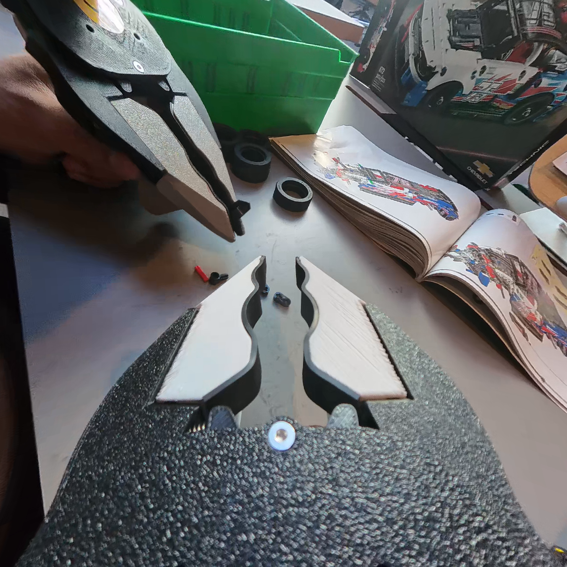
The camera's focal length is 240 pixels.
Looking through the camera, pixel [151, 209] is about 183 mm away.
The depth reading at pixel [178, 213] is 219 mm.
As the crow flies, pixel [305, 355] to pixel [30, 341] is 167 mm.
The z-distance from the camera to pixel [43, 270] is 161 mm.
